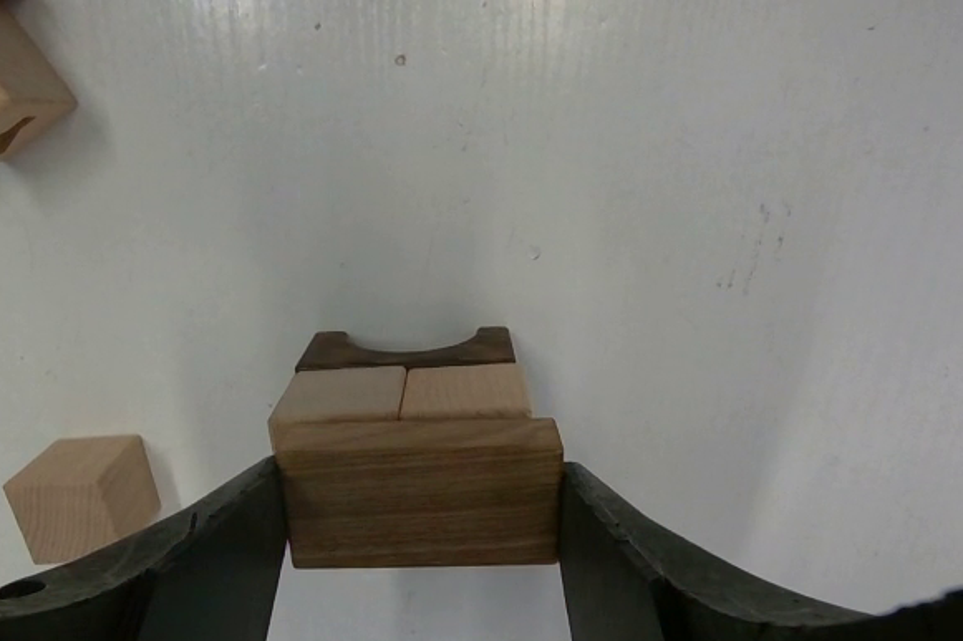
(1) Checking alignment with the tan cube at (x=85, y=496): does the arm go left or right?
Solution: left
(2) The distance from the gripper fingertips to the brown rectangular block at (x=453, y=492) is what, in inches? Number only.
Solution: 0.5
(3) Give me the range from the camera to the tan cube at (x=85, y=496). Give it in inches. Number only.
Solution: 7.6
